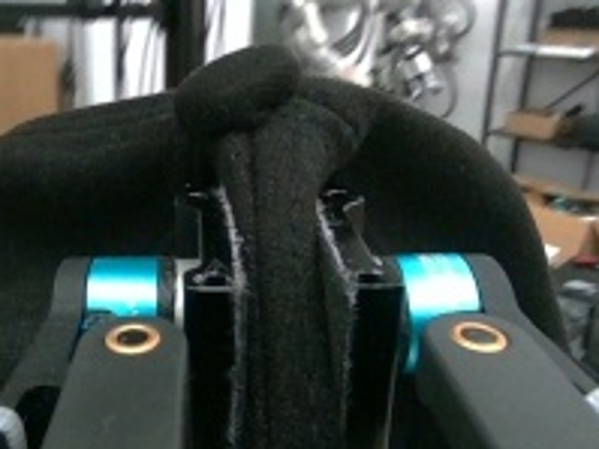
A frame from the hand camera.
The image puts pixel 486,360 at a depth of 0.2 ft.
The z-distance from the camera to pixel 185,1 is 4.6 ft.
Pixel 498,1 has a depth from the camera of 10.5 ft.
